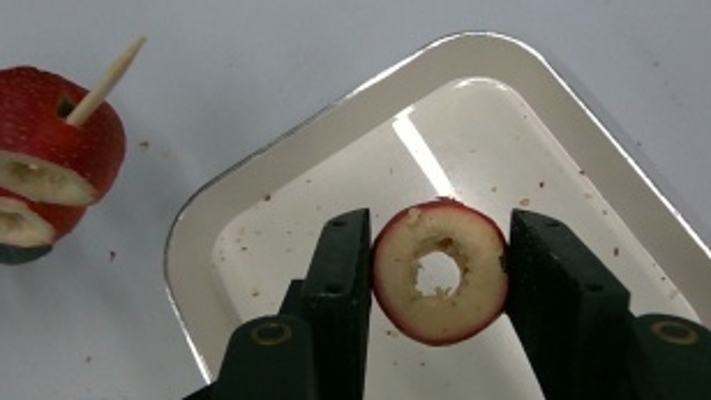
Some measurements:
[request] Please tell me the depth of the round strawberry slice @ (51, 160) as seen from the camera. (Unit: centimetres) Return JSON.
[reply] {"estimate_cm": 9.9}
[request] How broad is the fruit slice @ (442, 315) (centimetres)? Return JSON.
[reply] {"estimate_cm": 2.1}
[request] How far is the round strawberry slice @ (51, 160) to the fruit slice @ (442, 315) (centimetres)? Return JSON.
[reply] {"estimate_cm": 8.3}
